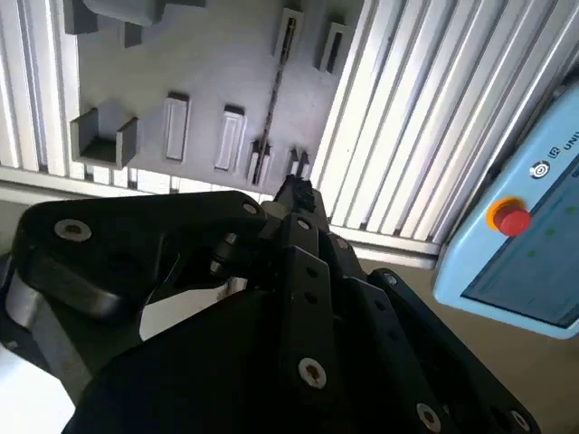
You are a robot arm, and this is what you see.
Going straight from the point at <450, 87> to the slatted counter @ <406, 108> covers 0.041 m.
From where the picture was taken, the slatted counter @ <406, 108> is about 0.323 m away.
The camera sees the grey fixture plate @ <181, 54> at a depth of 0.280 m.
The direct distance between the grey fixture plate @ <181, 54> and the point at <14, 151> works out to 0.180 m.
